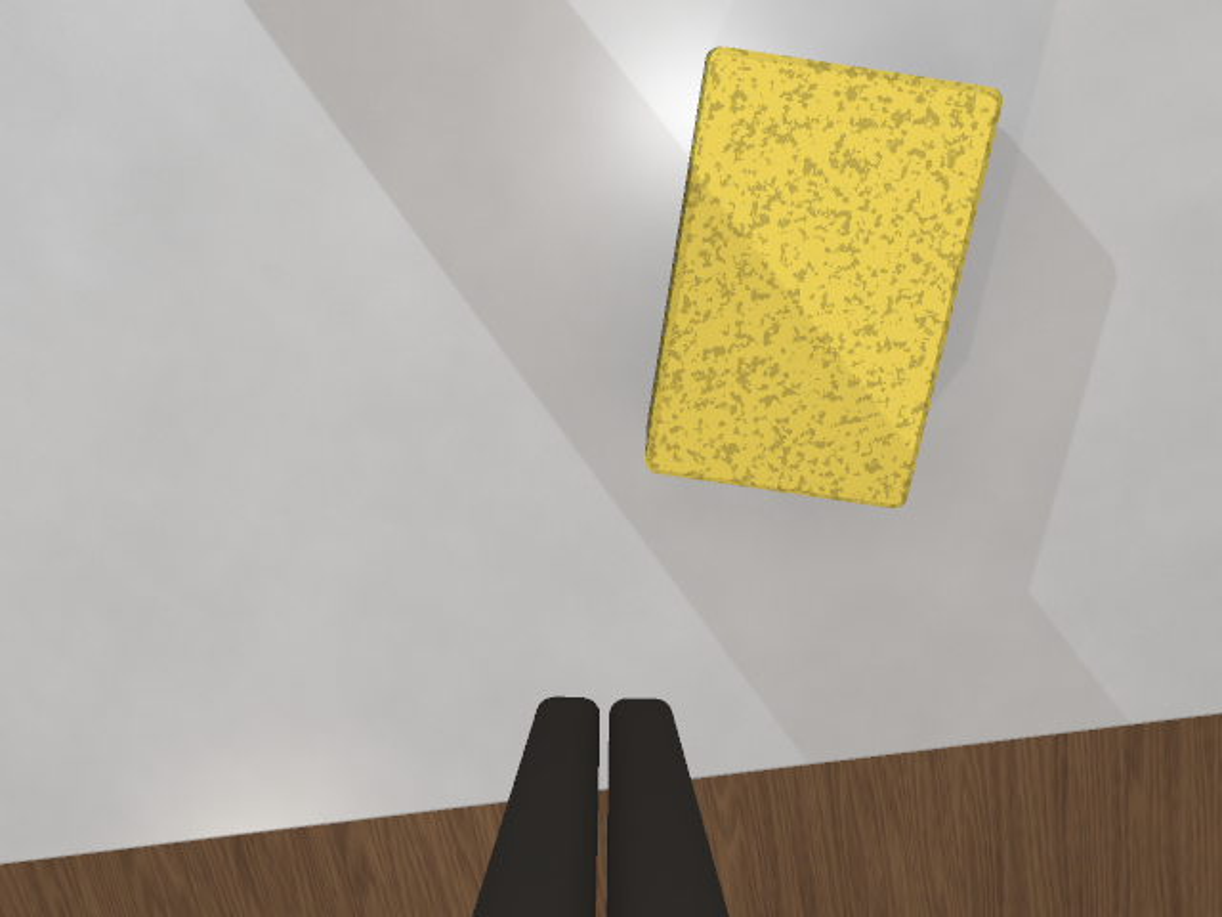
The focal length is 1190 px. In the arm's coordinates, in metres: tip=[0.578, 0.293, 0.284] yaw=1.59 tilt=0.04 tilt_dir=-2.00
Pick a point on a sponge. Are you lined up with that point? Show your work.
Sponge: pixel (816, 274)
Spot straight below the gripper: (638, 294)
Offset right in the picture: about 0.046 m
Offset up in the picture: about 0.013 m
Picture right, in the arm's axes = (cos(yaw), sin(yaw)) = (cos(1.59), sin(1.59)) = (-0.019, 1.000)
Picture up, in the arm's axes = (-sin(yaw), cos(yaw)) = (-1.000, -0.019)
Move = offset right * picture right + offset up * picture up = 0.046 * (-0.019, 1.000) + 0.013 * (-1.000, -0.019) = (-0.014, 0.046) m
New position = tip + move = (0.578, 0.293) + (-0.014, 0.046) = (0.564, 0.339) m
Length of the move = sqrt((-0.014)^2 + 0.046^2) = 0.048 m
Lined up (within 0.02 m)? 0.048 >= 0.02, so no
